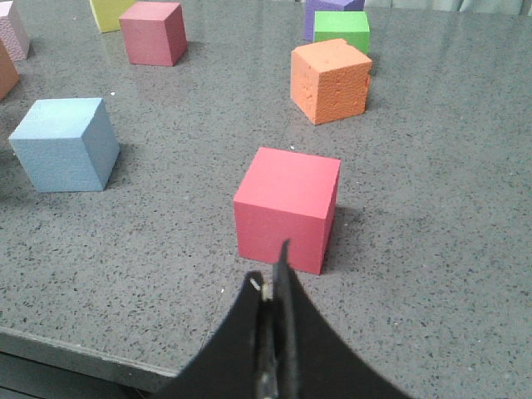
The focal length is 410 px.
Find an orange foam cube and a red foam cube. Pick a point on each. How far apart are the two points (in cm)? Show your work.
Orange foam cube: at (331, 78), depth ≈ 39.9 cm
Red foam cube: at (285, 197), depth ≈ 26.7 cm
Gap in the image plane ≈ 12.4 cm
Depth gap = 39.9 - 26.7 = 13.2 cm
Total distance = √(gap in the image plane² + depth gap²) = √(12.4² + 13.2²) = 18.1 cm
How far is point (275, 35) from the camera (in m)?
0.602
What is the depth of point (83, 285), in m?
0.293
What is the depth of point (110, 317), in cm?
27.4
